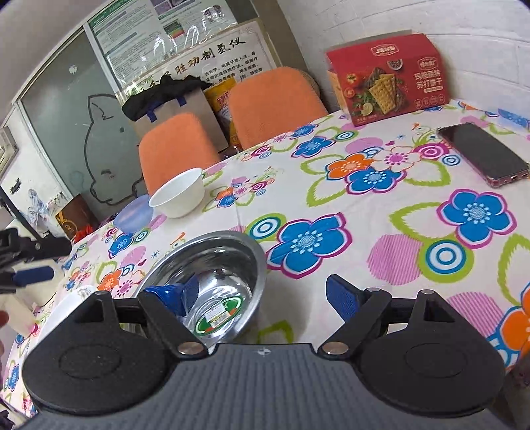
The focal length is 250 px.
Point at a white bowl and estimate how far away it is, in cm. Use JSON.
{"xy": [179, 196], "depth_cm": 38.3}
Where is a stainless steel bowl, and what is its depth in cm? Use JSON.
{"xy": [229, 265], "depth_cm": 23.5}
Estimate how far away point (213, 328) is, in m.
0.20
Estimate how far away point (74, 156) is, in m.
1.37
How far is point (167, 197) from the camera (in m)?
0.46
